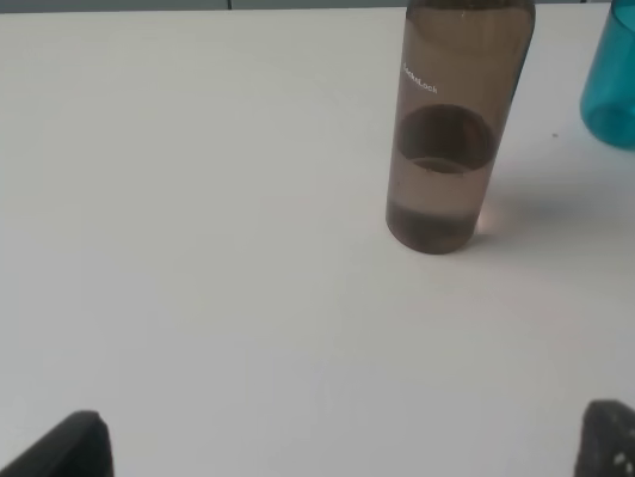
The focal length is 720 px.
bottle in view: 1
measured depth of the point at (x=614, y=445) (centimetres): 10.2
